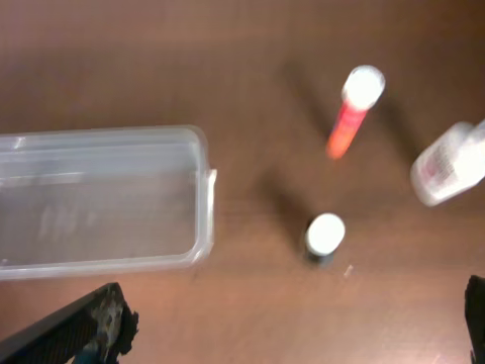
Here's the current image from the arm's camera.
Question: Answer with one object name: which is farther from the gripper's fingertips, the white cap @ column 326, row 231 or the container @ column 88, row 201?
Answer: the container

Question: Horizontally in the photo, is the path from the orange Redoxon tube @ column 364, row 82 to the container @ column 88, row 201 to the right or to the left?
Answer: left

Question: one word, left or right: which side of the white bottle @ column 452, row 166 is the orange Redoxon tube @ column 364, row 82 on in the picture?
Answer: left

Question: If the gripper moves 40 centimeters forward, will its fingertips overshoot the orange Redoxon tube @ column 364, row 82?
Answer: yep

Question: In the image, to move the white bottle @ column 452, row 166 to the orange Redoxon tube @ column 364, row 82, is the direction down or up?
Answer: up

